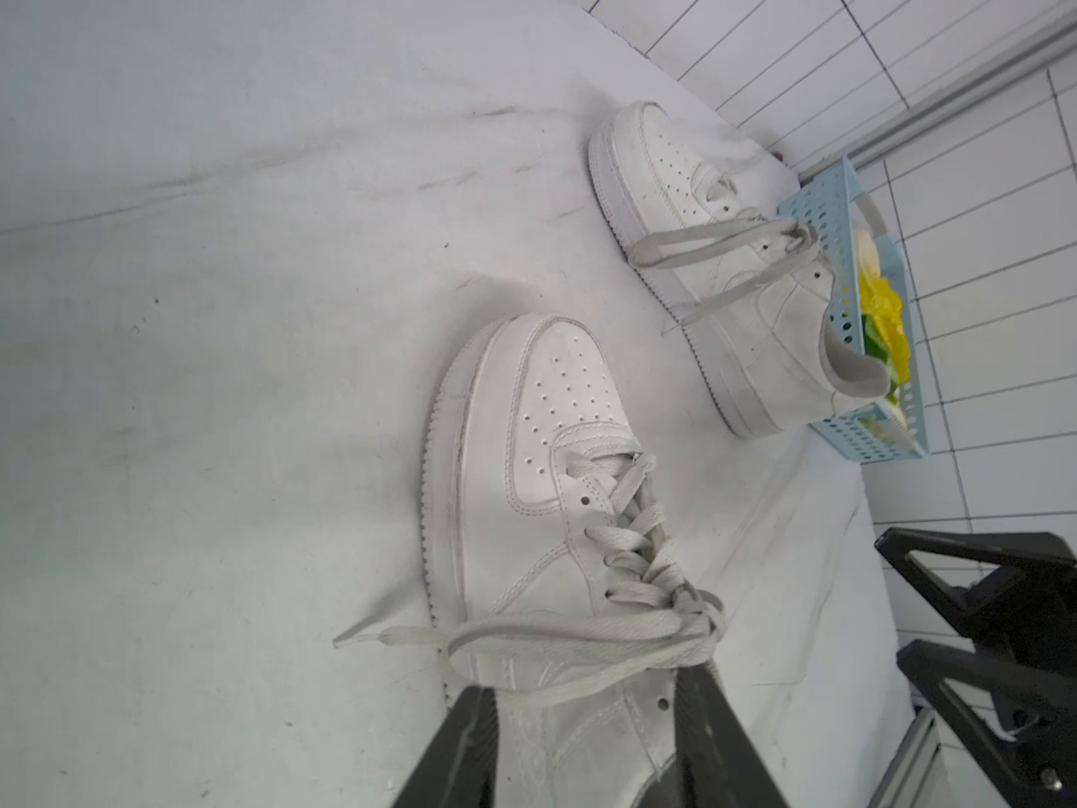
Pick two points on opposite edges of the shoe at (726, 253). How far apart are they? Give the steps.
Real size ≈ 25.6 cm
Opposite edges: (636, 103), (825, 418)
Size in pixels = √((825 - 636)² + (418 - 103)²) = 367 px
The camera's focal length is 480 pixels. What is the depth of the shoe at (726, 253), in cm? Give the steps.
Distance from the camera = focal length · real size / size in pixels = 480 · 25.6 / 367 = 33.5 cm
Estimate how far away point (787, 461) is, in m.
0.496
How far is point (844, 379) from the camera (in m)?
0.369
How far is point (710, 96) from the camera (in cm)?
52.1
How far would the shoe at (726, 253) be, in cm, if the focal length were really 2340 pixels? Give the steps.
Distance from the camera = focal length · real size / size in pixels = 2340 · 25.6 / 367 = 163.2 cm
